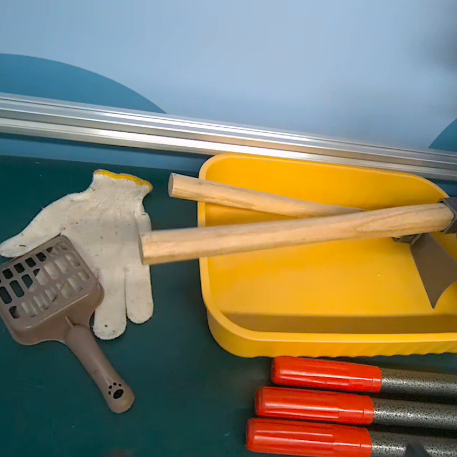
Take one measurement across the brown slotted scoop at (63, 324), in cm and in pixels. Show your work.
Actual size ≈ 16.7 cm
Endpoints: (25, 255), (110, 409)
Apparent size = √((110 - 25)² + (409 - 255)²) = 176 px
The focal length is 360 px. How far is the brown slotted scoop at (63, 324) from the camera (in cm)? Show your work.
Distance from the camera = focal length · actual size / apparent size = 360 · 16.7 / 176 = 34.2 cm
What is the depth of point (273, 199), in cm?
41.0
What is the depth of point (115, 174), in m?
0.458
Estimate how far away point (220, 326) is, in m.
0.313
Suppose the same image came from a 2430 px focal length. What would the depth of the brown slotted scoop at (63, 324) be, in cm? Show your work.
Distance from the camera = focal length · actual size / apparent size = 2430 · 16.7 / 176 = 230.6 cm
